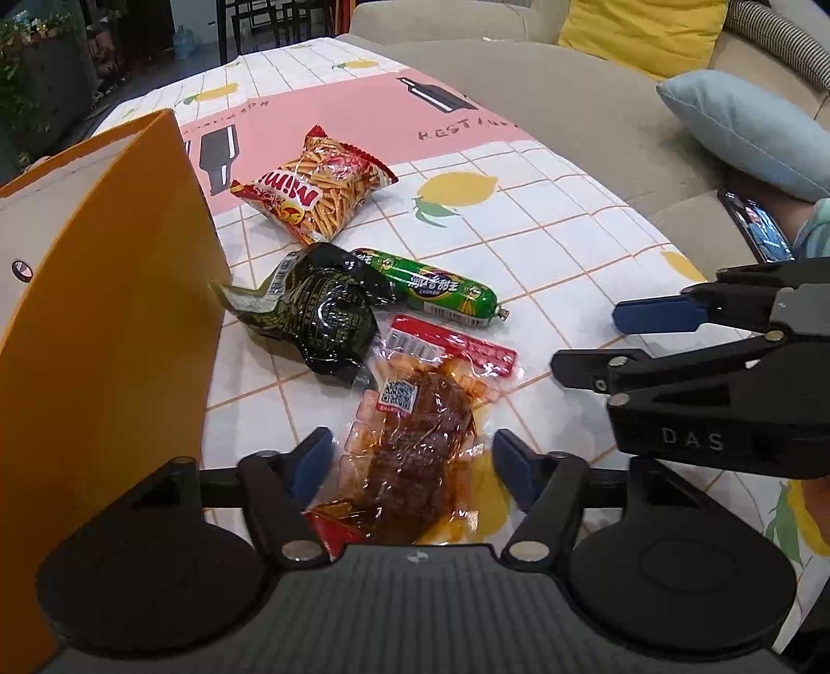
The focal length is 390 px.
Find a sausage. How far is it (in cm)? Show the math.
Pixel: (436, 291)
Edges: (419, 310), (434, 267)
Size in pixels = sqrt((434 - 419)^2 + (310 - 267)^2) = 46 px
Actual size: about 2.1 cm
Distance = focal length * actual size / size in pixels = 390 * 2.1 / 46 = 17.8 cm
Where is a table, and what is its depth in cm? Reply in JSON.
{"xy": [545, 208], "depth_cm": 23.5}
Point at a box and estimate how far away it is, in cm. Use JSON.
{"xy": [104, 311], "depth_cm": 8.5}
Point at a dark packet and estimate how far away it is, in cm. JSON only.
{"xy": [317, 311], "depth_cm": 15.1}
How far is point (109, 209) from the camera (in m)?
0.084
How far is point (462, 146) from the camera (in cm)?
28.2
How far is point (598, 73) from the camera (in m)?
0.503
